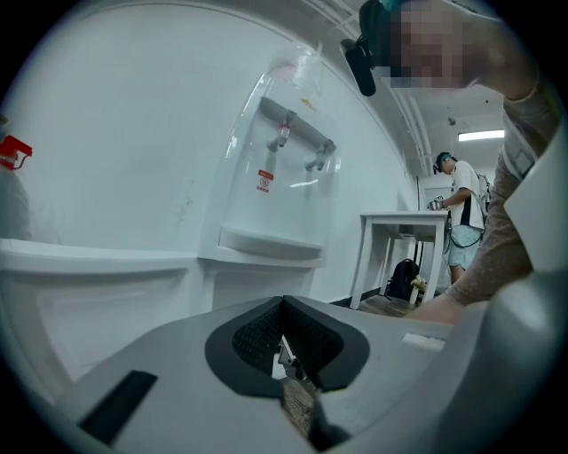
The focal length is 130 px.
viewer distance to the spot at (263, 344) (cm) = 6.9
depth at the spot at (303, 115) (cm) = 27.8
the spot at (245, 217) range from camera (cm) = 25.0
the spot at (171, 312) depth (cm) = 16.2
